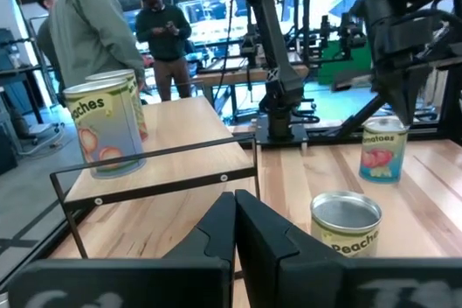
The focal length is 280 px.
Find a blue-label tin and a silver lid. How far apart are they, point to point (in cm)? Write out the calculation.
Blue-label tin: at (384, 132), depth ≈ 46.0 cm
Silver lid: at (344, 210), depth ≈ 29.6 cm
Offset in the image plane ≈ 17.4 cm
Depth offset = 46.0 - 29.6 = 16.4 cm
Straight-line distance = sqrt(offset in the image plane^2 + depth offset^2) = sqrt(17.4^2 + 16.4^2) = 23.9 cm
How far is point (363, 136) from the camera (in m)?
0.494
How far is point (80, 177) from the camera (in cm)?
32.2
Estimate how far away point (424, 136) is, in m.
0.620
